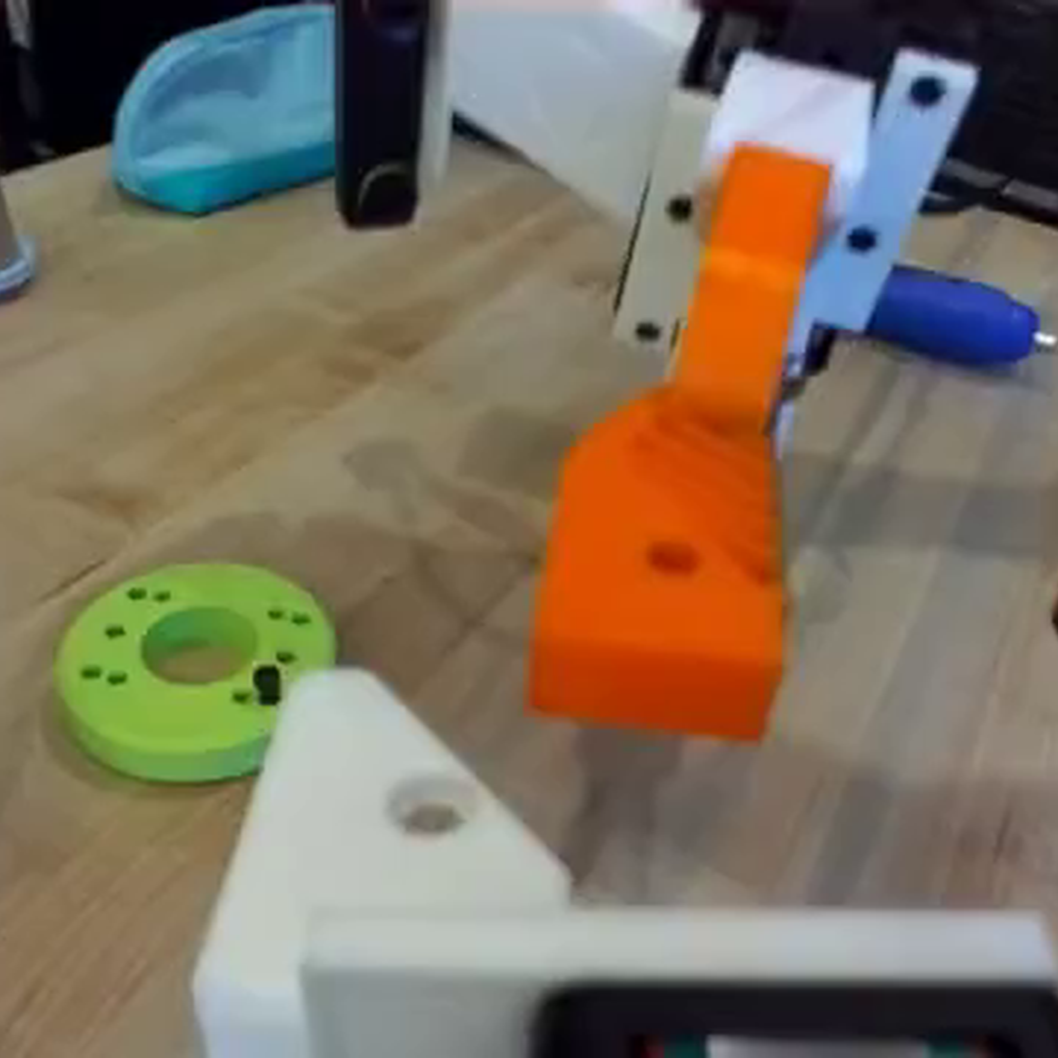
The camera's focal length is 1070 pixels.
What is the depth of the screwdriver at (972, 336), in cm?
60.0
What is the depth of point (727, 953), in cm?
8.4
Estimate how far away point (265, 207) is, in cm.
68.4
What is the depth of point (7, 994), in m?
0.28
